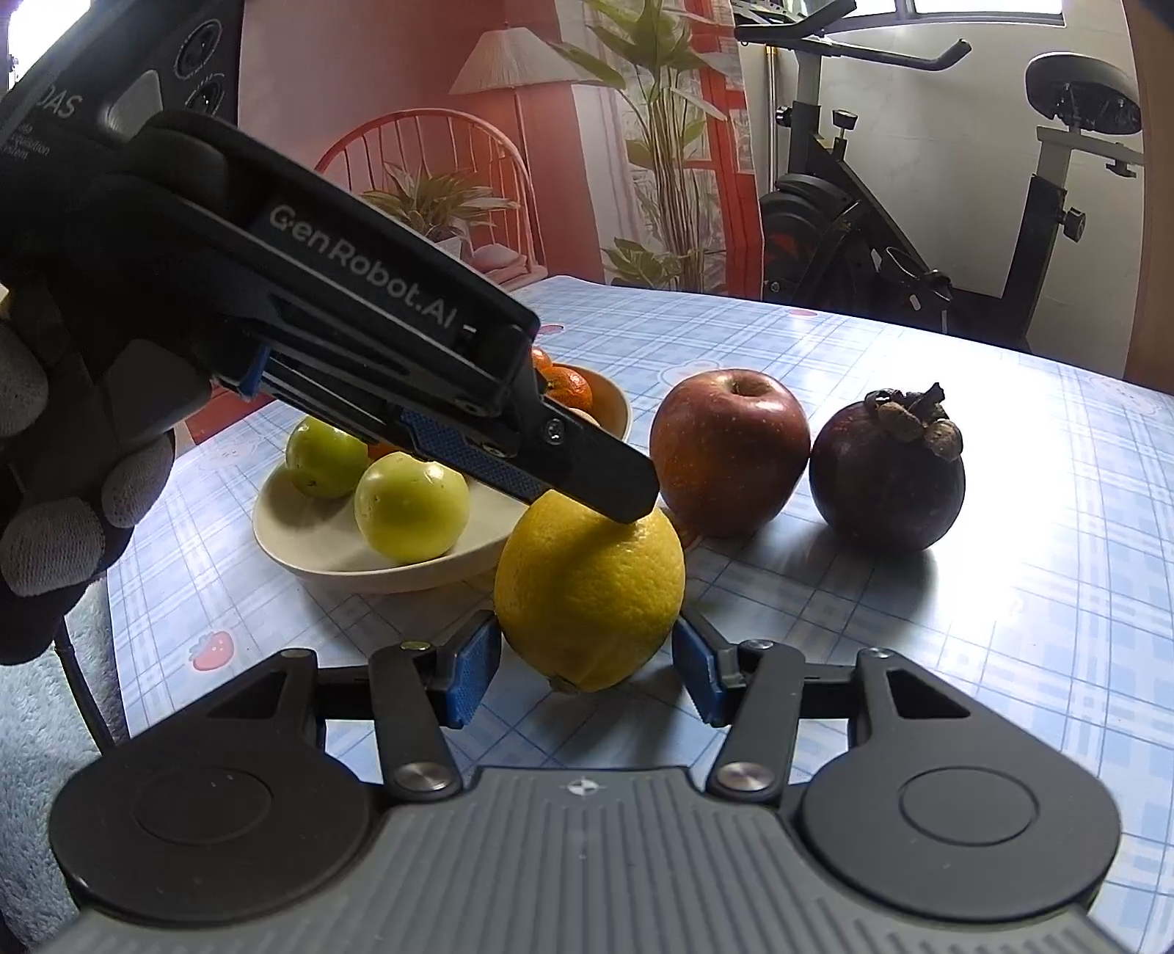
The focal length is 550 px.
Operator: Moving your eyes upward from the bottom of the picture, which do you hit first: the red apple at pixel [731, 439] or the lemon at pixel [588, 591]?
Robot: the lemon
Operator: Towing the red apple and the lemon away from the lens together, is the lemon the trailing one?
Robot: yes
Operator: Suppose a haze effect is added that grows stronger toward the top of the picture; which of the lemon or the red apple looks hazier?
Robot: the red apple
